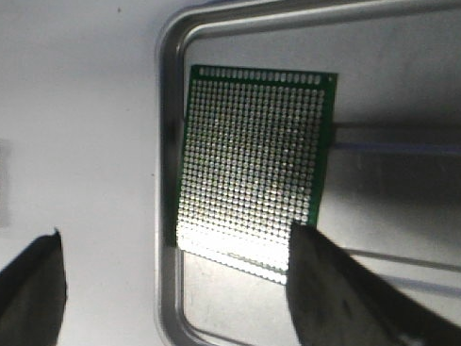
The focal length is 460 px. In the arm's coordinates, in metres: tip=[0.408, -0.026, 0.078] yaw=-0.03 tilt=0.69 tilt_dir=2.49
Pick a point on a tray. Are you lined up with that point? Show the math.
Tray: pixel (391, 31)
Where the gripper would land if lowered straight down: (280, 224)
Offset right in the image ≈ 0.040 m
Offset up in the image ≈ 0.066 m
Image right, in the arm's axes = (cos(yaw), sin(yaw)) = (cos(-0.03), sin(-0.03)) = (1.000, -0.030)
Image up, in the arm's axes = (-sin(yaw), cos(yaw)) = (0.030, 1.000)
Move = offset right × image right + offset up × image up = 0.040 × (1.000, -0.030) + 0.066 × (0.030, 1.000) = (0.042, 0.065) m
Goal = tip + move = (0.408, -0.026) + (0.042, 0.065) = (0.450, 0.039) m
Distance to move = √(0.042² + 0.065²) = 0.077 m
Lined up (within 0.02 m)? 0.077 ≥ 0.02, so no
